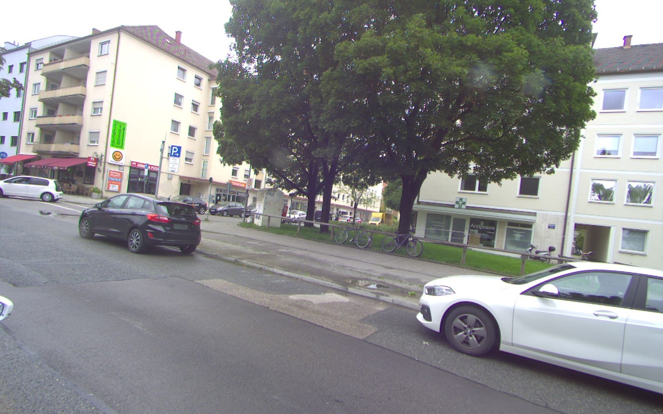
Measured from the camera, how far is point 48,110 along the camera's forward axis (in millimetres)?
37918

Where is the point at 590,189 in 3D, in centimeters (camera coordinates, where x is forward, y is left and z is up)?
(2284, -1726, 170)

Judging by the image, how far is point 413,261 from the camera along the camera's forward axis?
12.5m

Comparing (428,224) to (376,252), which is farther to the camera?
(428,224)

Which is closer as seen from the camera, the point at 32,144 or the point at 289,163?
the point at 289,163

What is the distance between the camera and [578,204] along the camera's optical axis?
23094 mm

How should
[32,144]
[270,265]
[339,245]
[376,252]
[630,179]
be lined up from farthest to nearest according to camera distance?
1. [32,144]
2. [630,179]
3. [339,245]
4. [376,252]
5. [270,265]

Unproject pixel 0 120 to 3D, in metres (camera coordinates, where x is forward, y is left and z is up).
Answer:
(43.25, 42.18, 11.74)

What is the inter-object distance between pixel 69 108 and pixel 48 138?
25.5 feet

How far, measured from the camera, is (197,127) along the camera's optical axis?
38.3m

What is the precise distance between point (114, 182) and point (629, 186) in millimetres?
40122

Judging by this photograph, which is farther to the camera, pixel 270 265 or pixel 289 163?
pixel 289 163

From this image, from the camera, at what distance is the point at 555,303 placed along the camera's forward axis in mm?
4146

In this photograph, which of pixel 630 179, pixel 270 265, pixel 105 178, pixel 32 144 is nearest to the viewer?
pixel 270 265

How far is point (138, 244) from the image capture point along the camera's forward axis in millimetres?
8572

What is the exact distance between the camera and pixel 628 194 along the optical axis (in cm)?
2195

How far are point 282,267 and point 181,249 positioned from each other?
3.34 metres

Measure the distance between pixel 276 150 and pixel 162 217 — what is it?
10.4 metres

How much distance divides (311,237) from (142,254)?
8.41 m

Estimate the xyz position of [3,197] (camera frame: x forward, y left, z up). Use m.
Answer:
(20.83, 20.16, 1.11)

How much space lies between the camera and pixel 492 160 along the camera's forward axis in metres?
19.0

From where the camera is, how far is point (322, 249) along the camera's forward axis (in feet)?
42.2

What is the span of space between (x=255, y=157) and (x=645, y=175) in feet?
79.6
